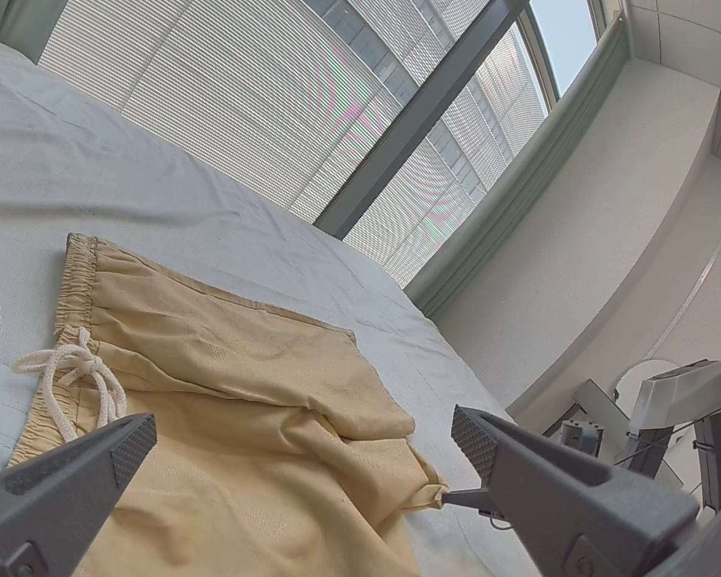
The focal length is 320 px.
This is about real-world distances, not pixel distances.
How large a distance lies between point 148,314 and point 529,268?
217.0cm

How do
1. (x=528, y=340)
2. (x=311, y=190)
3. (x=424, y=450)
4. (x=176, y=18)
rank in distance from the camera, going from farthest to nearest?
(x=528, y=340) → (x=311, y=190) → (x=176, y=18) → (x=424, y=450)

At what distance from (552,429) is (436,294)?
4.076 feet

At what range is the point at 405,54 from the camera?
1227mm

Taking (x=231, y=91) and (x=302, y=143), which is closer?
(x=231, y=91)

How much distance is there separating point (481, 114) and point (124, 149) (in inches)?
67.38

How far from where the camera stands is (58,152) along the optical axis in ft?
1.034

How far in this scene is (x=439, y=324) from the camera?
2192 millimetres

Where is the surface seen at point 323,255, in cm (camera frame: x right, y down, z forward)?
(-11.4, -10.3, 99.9)

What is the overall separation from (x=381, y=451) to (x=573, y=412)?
2303mm

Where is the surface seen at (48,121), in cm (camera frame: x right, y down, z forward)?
(-54.7, -29.3, 34.6)

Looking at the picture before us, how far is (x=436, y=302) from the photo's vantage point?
6.829 ft

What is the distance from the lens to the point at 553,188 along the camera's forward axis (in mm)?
2003

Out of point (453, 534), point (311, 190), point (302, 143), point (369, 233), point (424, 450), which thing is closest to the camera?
point (453, 534)

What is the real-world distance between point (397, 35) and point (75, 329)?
1538 millimetres

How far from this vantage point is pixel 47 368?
0.136 meters

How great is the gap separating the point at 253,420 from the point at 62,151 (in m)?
0.499

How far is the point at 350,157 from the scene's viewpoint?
1424 mm

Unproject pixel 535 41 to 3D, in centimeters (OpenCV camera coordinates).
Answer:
(107.6, -135.6, 143.0)

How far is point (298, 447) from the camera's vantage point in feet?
0.841

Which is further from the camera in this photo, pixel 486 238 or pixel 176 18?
pixel 486 238

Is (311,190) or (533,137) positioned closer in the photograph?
(311,190)

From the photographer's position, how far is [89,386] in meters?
0.158
